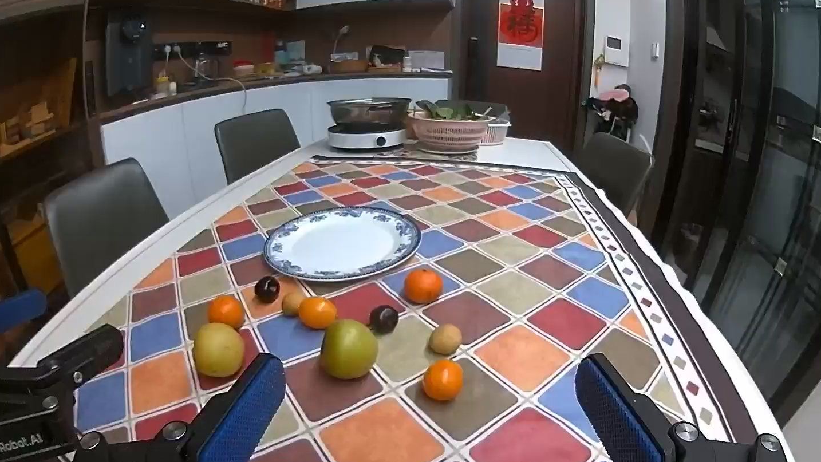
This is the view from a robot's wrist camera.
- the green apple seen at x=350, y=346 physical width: 43 mm.
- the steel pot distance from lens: 922 mm.
